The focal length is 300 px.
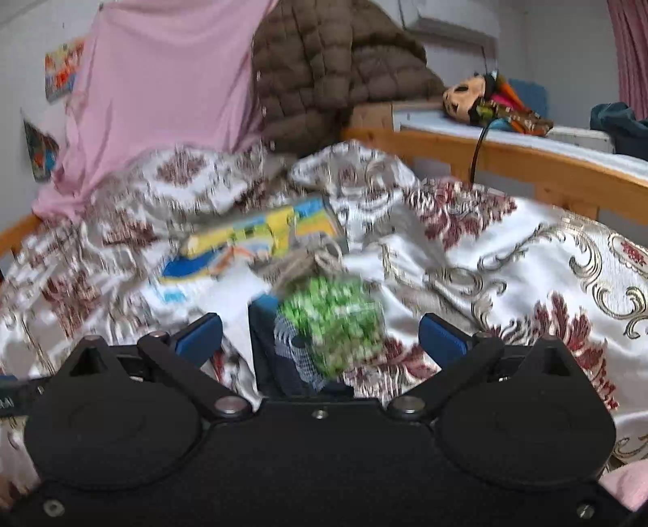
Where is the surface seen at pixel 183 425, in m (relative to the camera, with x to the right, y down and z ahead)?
(-0.029, 0.032, 0.048)

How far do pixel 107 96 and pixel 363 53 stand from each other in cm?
104.8

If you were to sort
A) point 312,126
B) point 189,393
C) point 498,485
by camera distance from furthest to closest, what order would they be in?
1. point 312,126
2. point 189,393
3. point 498,485

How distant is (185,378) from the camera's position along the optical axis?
6.7 cm

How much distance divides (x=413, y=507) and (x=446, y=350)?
0.265 ft

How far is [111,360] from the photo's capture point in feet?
0.22

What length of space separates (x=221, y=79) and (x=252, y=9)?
0.41 metres

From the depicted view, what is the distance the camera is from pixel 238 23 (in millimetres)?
1002

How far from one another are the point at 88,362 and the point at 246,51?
1416mm

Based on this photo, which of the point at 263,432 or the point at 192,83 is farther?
the point at 192,83

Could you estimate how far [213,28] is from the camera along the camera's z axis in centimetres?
96.5

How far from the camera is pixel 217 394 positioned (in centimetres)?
6.1

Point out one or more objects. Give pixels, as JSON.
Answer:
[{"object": "green bag", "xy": [336, 328]}]

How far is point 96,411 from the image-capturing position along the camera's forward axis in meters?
0.04

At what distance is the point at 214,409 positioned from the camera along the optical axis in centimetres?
5.6

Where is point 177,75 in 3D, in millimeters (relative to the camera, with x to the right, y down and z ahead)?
(-644, -792, 974)

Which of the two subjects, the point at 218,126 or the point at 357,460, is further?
the point at 218,126

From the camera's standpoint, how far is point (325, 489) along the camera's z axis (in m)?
0.04
